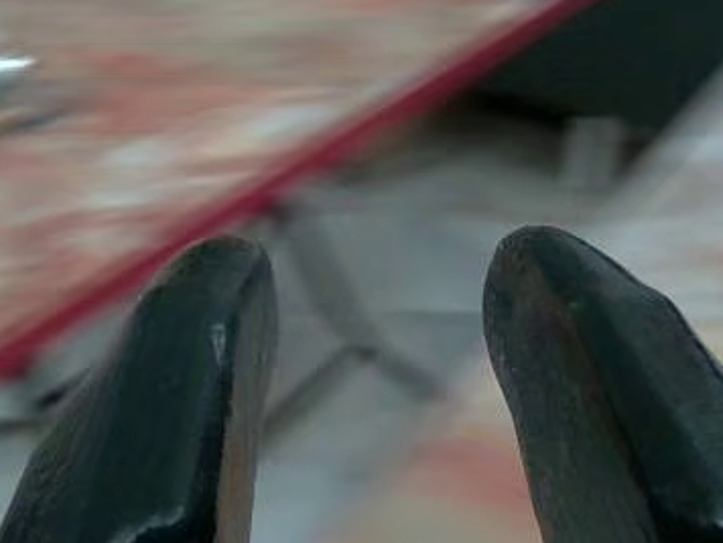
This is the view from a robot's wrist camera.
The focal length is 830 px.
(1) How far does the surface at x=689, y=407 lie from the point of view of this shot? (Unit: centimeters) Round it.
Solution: about 7 cm
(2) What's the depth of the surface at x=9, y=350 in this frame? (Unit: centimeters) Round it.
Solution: about 29 cm
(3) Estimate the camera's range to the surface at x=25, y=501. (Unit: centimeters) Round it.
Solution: about 6 cm
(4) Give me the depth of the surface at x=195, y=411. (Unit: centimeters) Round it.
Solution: about 6 cm
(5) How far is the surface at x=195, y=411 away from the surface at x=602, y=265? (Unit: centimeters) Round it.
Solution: about 4 cm
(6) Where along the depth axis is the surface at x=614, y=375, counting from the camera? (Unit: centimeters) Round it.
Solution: about 7 cm
